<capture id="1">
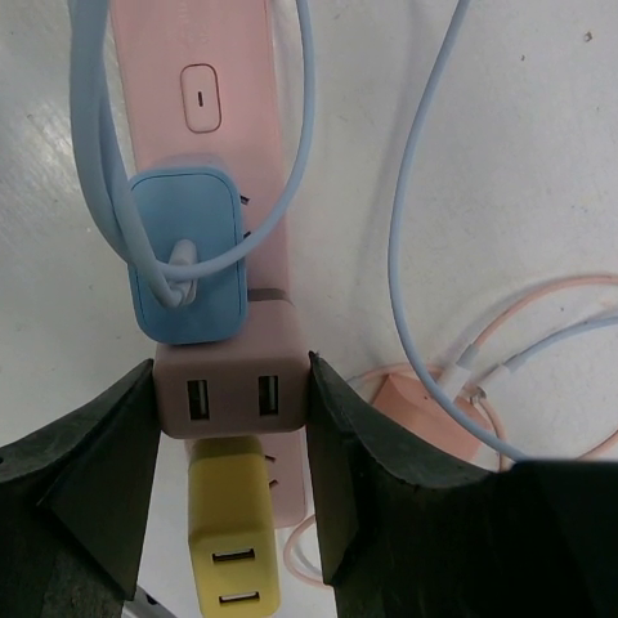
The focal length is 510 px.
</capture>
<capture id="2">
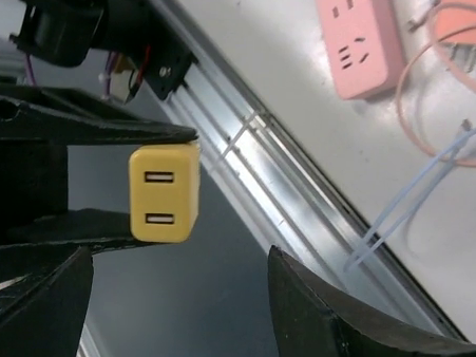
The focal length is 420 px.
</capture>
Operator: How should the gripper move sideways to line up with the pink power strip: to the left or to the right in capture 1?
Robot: left
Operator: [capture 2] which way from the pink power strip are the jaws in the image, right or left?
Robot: left
